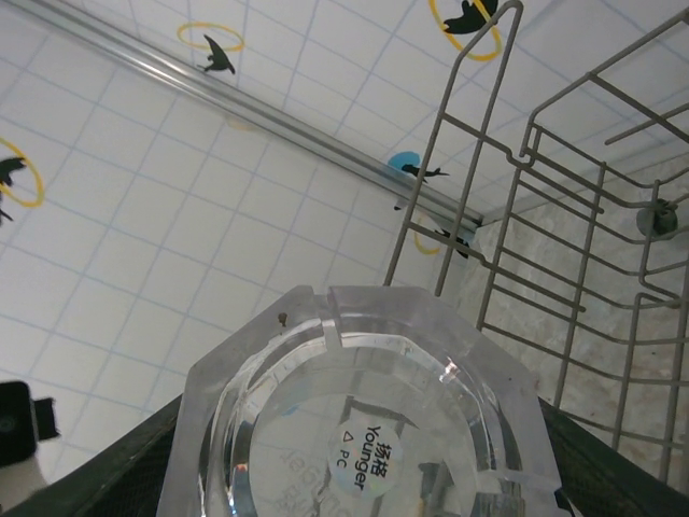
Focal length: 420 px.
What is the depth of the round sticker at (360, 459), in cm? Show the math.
Real size: about 1.5 cm
Edges: (328, 459), (402, 459)
Apparent size = 402 - 328 = 74 px
Distance from the camera = focal length * real size / apparent size = 420 * 1.5 / 74 = 8.5 cm
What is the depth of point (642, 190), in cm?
42.1
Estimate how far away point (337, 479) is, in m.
0.084
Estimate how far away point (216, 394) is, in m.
0.079
